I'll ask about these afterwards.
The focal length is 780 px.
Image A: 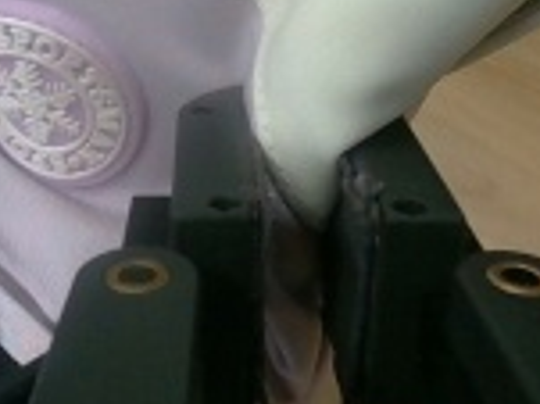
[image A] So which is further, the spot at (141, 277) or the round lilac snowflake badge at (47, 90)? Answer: The round lilac snowflake badge at (47, 90)
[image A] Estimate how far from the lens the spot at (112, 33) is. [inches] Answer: 3.5 inches
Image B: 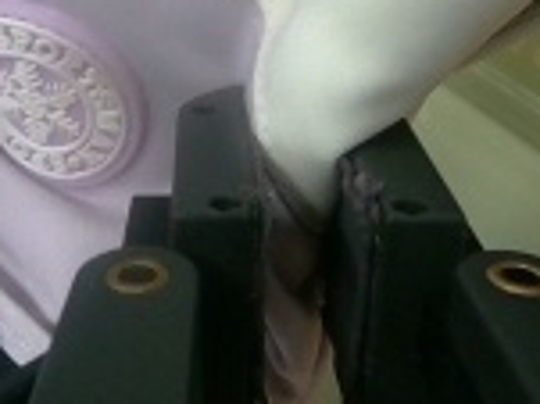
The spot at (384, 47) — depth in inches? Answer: 3.4 inches
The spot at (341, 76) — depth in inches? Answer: 3.4 inches
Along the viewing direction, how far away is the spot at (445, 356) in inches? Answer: 3.2 inches
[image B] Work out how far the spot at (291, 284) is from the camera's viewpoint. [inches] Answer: 3.9 inches
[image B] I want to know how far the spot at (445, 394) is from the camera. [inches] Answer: 3.2 inches
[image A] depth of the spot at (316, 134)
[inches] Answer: 3.5 inches
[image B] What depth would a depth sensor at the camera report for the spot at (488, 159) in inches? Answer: 11.7 inches
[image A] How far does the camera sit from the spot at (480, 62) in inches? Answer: 12.1 inches
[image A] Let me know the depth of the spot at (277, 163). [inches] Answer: 3.6 inches
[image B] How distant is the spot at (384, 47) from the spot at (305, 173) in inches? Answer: 0.7 inches
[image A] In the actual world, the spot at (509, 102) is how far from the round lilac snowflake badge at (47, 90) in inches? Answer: 9.3 inches
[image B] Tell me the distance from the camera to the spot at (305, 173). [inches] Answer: 3.7 inches
